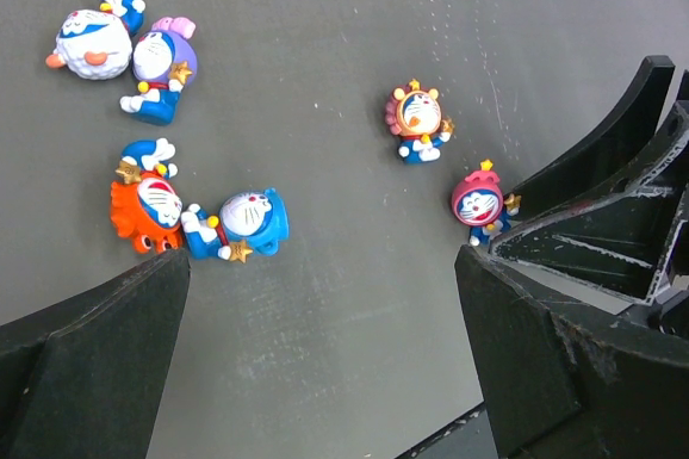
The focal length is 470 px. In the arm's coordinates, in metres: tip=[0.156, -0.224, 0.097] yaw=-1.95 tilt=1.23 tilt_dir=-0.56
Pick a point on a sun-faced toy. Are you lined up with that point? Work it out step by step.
Sun-faced toy: pixel (415, 121)
Spot straight below the gripper: (239, 289)
Gap right in the picture ≈ 0.089 m
Gap up in the picture ≈ 0.097 m
Picture right, in the arm's axes = (cos(yaw), sin(yaw)) = (cos(-1.95), sin(-1.95)) = (-0.370, -0.929)
Picture up, in the arm's axes = (-sin(yaw), cos(yaw)) = (0.929, -0.370)
Move = gap right · picture right + gap up · picture up = 0.089 · (-0.370, -0.929) + 0.097 · (0.929, -0.370) = (0.057, -0.119) m
New position = tip + move = (0.156, -0.224) + (0.057, -0.119) = (0.213, -0.343) m
Distance to move = √(0.057² + (-0.119)²) = 0.132 m
Lined up (within 0.02 m)? 0.132 ≥ 0.02, so no
